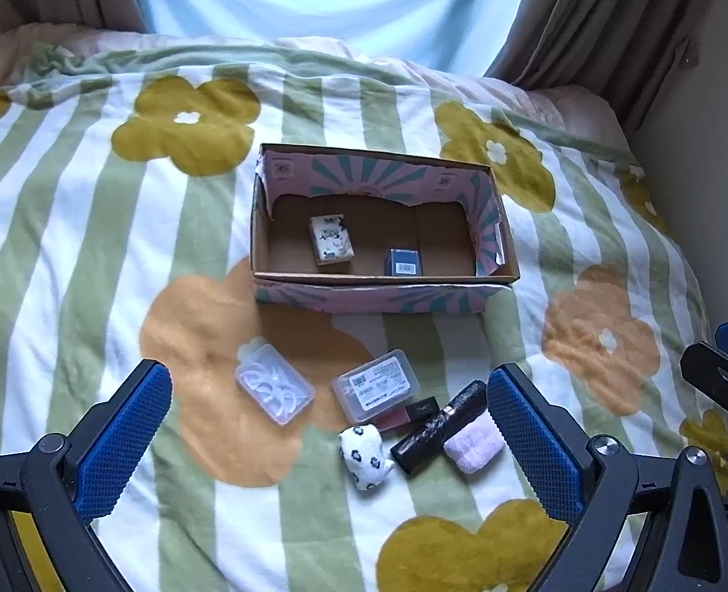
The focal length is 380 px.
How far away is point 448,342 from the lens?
19.17 inches

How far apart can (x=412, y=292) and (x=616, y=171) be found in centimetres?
77.4

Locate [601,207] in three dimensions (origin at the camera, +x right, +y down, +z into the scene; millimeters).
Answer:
(470, -159, 624)

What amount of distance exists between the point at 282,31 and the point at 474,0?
0.564m

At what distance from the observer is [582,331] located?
21.65 inches

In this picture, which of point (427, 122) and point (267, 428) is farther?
point (427, 122)

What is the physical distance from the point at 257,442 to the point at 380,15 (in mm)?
1057

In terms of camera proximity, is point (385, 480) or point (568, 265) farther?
point (568, 265)

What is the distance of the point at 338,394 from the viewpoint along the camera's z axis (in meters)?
0.408

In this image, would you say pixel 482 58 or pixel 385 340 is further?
pixel 482 58

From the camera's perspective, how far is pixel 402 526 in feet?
1.137

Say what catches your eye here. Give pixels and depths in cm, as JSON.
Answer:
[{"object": "cardboard box", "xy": [380, 295], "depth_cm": 44.1}, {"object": "patterned small box", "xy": [331, 249], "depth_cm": 47.7}, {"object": "blue small box", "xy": [404, 261], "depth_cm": 48.7}, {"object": "bed", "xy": [25, 226], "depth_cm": 36.7}]

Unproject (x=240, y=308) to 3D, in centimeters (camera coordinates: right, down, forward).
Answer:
(-14.8, 1.6, 44.0)

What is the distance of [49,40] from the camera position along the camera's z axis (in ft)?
1.647

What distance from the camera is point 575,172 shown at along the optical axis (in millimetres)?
670

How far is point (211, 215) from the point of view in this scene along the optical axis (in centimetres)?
47.1

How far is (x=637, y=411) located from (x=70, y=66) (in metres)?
1.279

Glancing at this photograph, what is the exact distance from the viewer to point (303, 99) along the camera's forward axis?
601 mm
